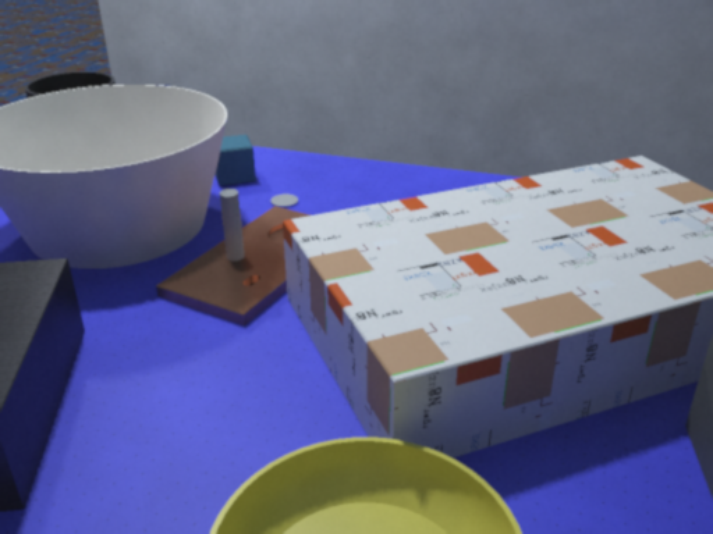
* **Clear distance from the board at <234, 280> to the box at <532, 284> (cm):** 0.7
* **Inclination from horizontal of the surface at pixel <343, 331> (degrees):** 90
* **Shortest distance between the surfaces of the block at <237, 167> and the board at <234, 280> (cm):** 6.4
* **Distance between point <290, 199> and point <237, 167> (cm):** 5.7
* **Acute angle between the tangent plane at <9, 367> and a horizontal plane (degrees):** 1
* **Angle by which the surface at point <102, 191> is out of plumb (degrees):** 17
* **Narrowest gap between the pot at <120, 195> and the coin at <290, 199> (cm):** 4.8
